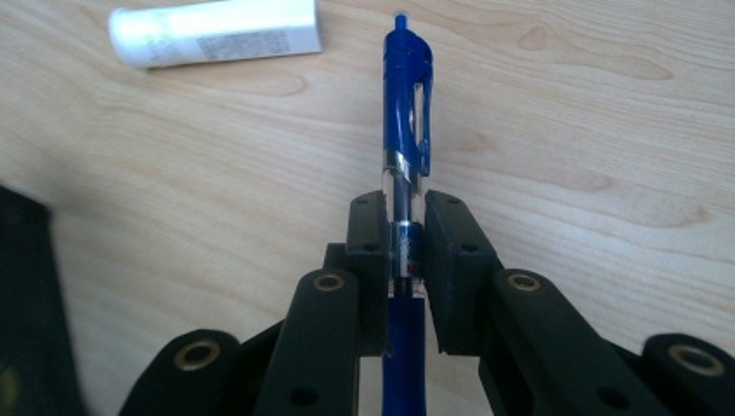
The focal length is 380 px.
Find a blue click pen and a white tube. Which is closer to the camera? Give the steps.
Blue click pen: at (404, 111), depth ~ 11.4 cm
White tube: at (215, 32), depth ~ 16.4 cm
Depths: 11.4 < 16.4
Closer to the camera: blue click pen
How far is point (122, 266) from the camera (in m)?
0.152
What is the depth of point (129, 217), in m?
0.159
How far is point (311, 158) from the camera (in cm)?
16.0
